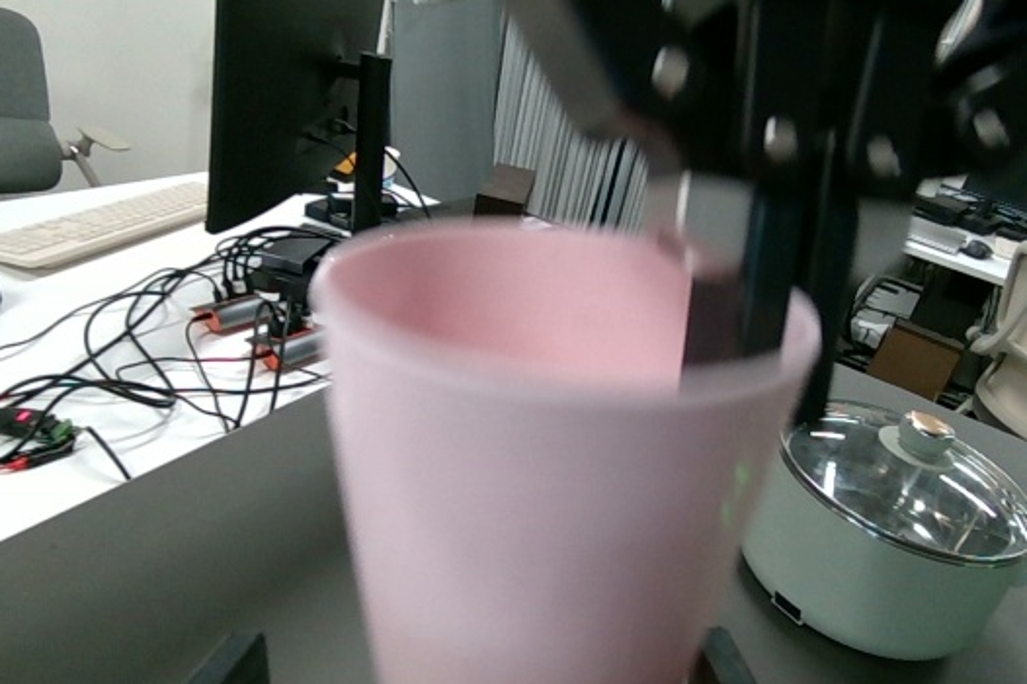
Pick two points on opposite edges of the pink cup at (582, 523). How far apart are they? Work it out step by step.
Actual span ≈ 6.5 cm
Opposite edges: (332, 431), (728, 577)
Span in the image = √((728 - 332)² + (577 - 431)²) = 422 px
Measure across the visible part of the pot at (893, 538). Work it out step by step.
Actual span ≈ 24.0 cm
Opposite edges: (779, 607), (989, 461)
Span in the image = √((989 - 779)² + (607 - 461)²) = 256 px
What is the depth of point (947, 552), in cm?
60.6
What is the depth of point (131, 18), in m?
2.191
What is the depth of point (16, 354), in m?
0.828
